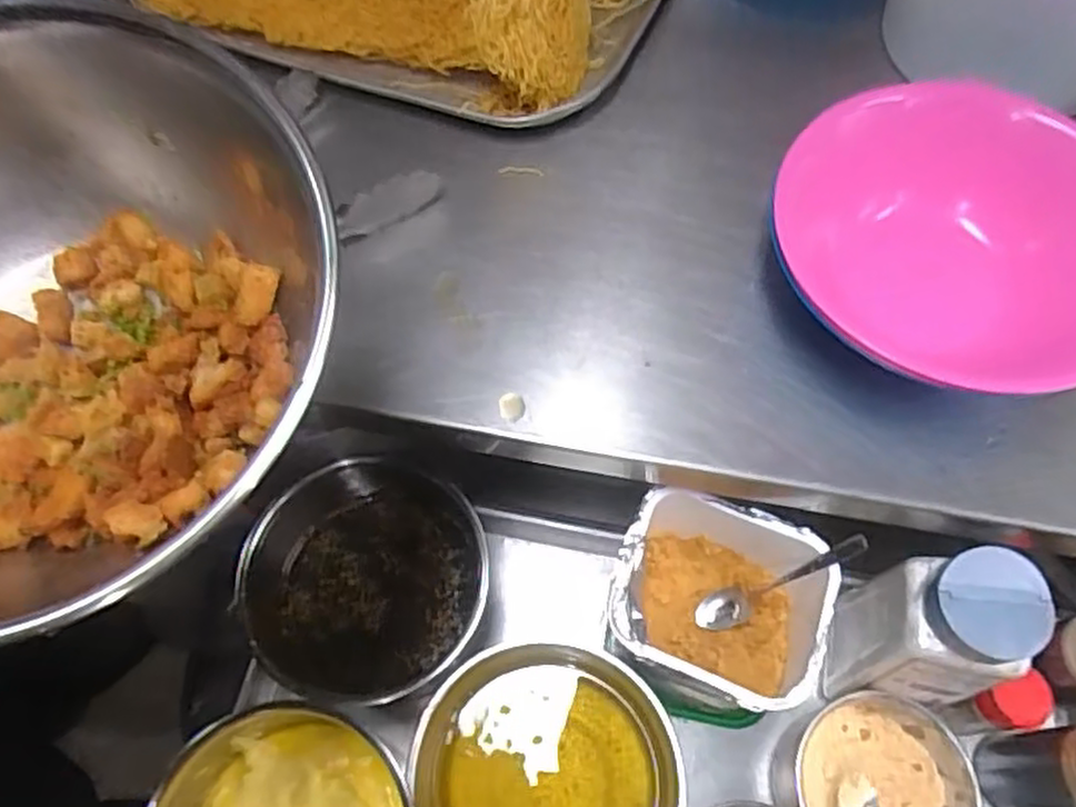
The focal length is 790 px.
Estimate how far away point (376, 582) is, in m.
0.559
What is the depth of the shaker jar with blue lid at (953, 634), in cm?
53.6
